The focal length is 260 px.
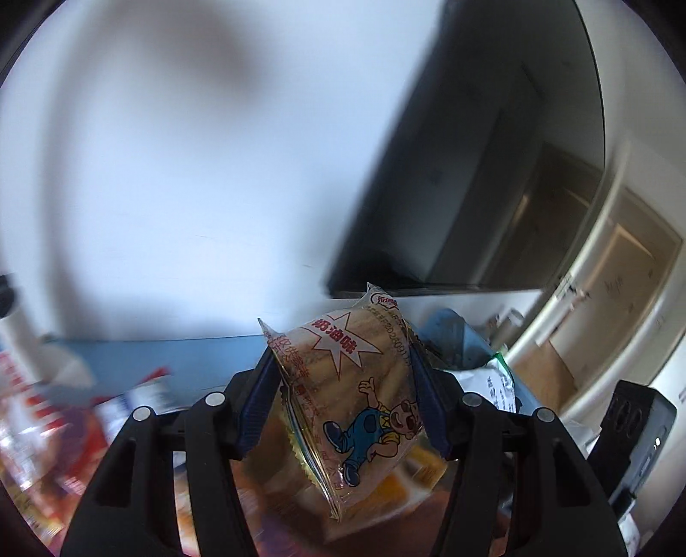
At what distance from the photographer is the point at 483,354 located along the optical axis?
0.387 metres

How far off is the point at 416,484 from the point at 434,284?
200 millimetres

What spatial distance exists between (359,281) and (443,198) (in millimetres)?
98

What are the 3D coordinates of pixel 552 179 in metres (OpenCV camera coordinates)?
(0.317, -0.155, 0.283)

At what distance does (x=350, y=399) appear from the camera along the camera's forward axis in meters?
0.090

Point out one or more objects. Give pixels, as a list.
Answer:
- clear cake packet (347, 386)
- door (613, 283)

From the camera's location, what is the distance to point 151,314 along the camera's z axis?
0.238 meters

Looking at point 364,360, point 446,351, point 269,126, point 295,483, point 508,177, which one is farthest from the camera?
point 446,351

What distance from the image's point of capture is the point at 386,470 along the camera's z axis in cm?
8.3

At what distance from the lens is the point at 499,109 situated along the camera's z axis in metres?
0.157

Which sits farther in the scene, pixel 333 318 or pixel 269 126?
pixel 269 126

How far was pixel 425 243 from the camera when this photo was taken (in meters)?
0.221

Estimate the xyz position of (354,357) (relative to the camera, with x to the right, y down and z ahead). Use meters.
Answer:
(0.005, 0.029, 0.098)

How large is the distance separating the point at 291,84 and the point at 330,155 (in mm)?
83

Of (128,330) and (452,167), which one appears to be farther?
(128,330)

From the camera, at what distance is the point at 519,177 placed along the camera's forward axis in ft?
0.766

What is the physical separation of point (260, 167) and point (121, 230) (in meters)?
0.143

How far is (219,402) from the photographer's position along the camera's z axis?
0.069 meters
